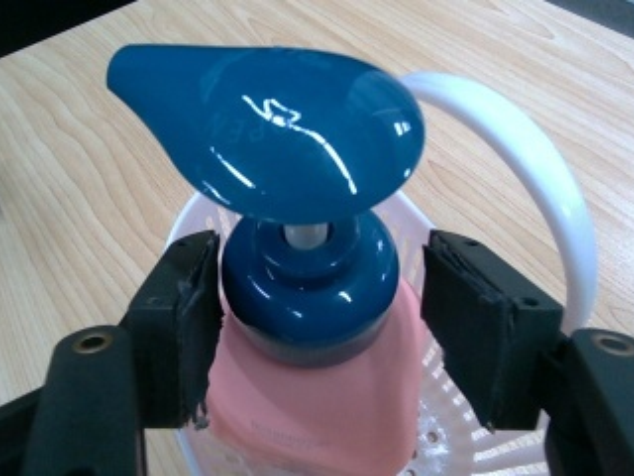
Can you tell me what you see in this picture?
A pink bottle with a shiny blue pump top sits in a white perforated basket on a light wood-grain table, between two black gripper fingers.
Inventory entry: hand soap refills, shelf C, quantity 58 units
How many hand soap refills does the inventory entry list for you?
58 units
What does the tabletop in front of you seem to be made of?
Wood or wood-look laminate
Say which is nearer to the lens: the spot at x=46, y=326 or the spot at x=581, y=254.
The spot at x=581, y=254
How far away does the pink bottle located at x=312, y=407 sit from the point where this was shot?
About 4.1 inches
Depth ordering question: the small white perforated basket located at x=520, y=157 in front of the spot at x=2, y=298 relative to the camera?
Yep
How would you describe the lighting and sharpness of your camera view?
The scene is brightly lit with glossy reflections, but the image is slightly soft and low in resolution.
